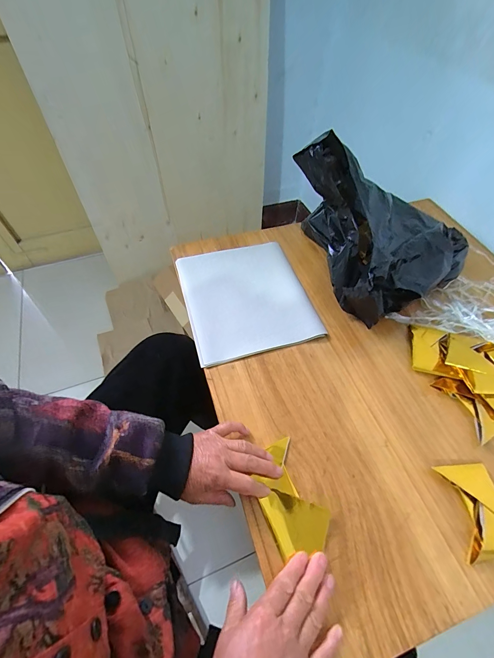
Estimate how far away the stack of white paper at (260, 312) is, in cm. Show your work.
Opposite edges: (191, 330), (309, 299)
True size ≈ 22.8 cm
Size in pixels = sqrt((309 - 191)^2 + (330 - 299)^2) = 122 px
Focal length ≈ 300 px
Distance = focal length * true size / size in pixels = 300 * 22.8 / 122 = 56.1 cm
